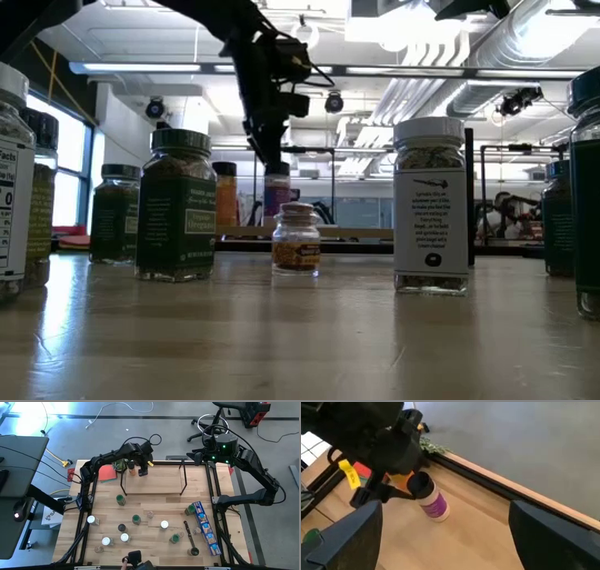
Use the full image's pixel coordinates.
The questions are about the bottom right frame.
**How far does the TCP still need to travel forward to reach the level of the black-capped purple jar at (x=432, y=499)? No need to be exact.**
35 cm

